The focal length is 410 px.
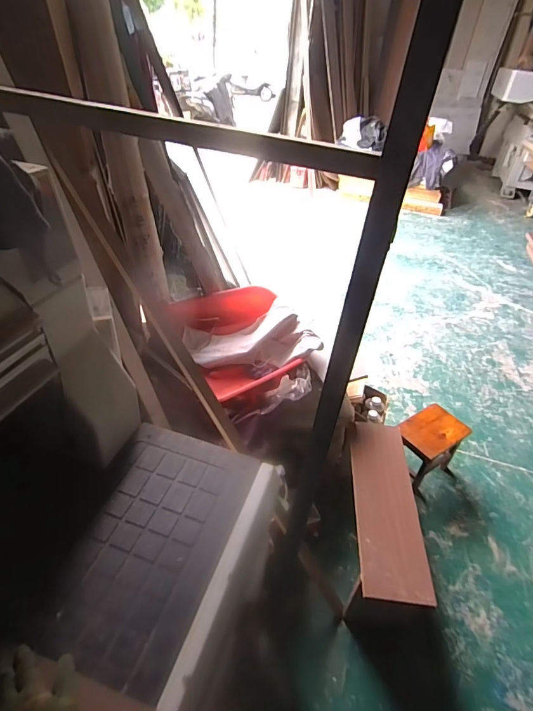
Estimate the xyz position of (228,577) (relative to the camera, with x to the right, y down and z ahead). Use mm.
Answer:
(-68, 396, 739)

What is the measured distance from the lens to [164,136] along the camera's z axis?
587 mm

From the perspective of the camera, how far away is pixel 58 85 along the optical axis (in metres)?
1.15

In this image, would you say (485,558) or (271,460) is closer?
(271,460)

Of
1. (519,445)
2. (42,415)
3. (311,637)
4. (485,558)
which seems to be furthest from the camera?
(519,445)

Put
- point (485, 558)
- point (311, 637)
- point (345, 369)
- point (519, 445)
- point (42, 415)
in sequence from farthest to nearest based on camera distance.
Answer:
1. point (519, 445)
2. point (485, 558)
3. point (311, 637)
4. point (42, 415)
5. point (345, 369)

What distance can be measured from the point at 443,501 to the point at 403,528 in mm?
614

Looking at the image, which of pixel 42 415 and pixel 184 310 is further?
pixel 184 310

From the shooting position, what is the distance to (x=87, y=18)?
1.17m

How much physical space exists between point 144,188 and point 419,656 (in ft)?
5.94

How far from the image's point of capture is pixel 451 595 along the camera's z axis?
1585 millimetres

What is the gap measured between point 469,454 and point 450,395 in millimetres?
475

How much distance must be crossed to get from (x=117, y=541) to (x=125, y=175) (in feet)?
3.71

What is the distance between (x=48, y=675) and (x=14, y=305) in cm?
52.8

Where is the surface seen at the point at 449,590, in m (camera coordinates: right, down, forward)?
(0.705, 0.905, 1.597)

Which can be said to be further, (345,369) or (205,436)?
(205,436)

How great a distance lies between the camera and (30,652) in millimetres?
603

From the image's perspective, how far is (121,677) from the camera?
61.6 centimetres

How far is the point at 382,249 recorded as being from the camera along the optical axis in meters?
0.53

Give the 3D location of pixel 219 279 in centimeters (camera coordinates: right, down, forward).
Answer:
(-20.3, -33.0, 180.4)

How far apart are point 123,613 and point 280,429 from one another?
0.87m

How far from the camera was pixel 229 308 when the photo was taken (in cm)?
173.2

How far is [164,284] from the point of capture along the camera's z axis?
157.1cm
